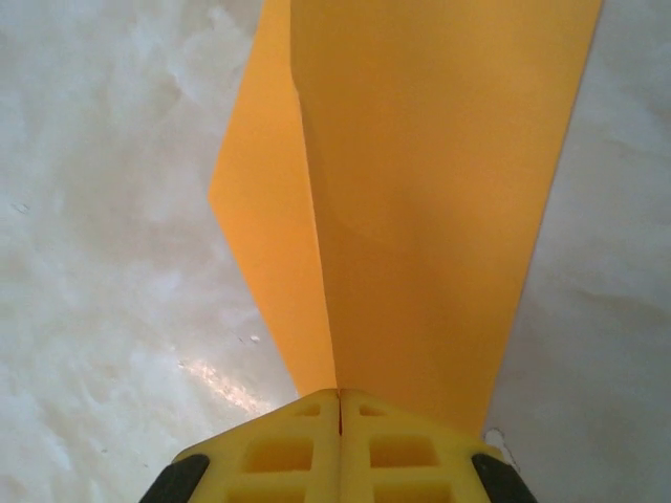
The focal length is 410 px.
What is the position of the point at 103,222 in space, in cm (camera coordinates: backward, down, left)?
(-14.3, -1.2, 8.1)

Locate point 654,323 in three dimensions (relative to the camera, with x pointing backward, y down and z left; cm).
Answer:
(-9.9, 1.6, -7.8)

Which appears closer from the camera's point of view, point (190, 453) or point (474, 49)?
point (190, 453)

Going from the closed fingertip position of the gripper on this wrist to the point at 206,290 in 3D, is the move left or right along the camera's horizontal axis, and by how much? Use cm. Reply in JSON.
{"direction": "left", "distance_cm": 4.2}

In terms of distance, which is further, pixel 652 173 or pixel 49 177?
pixel 49 177

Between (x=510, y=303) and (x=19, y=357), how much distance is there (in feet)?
0.550

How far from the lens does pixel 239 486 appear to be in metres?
0.058

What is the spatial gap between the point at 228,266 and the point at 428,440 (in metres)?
0.083

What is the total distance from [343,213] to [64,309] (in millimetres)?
107

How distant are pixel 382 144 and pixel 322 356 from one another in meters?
0.062

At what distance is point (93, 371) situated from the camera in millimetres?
140

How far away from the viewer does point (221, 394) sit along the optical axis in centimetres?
12.7

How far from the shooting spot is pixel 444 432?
0.071 m

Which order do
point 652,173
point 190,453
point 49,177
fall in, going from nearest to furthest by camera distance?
1. point 190,453
2. point 652,173
3. point 49,177

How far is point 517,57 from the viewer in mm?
109

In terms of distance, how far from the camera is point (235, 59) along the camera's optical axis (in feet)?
0.441

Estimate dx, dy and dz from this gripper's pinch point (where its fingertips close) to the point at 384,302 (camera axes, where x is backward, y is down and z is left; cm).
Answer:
(-1.9, -2.3, -1.2)

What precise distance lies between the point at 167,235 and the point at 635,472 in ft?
0.479

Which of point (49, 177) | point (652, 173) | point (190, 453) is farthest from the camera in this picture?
point (49, 177)

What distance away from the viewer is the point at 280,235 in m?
0.123

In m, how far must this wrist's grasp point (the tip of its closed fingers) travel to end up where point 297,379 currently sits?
0.030

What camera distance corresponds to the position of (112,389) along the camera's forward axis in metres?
0.137

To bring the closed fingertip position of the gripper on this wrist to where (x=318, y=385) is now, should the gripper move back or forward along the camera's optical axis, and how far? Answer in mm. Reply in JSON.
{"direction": "forward", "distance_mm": 24}

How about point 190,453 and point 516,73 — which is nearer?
point 190,453

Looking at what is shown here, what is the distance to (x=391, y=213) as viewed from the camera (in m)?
0.114

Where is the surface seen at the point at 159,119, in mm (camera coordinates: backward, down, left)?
(-140, -47, 60)

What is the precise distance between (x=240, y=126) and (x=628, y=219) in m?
0.113
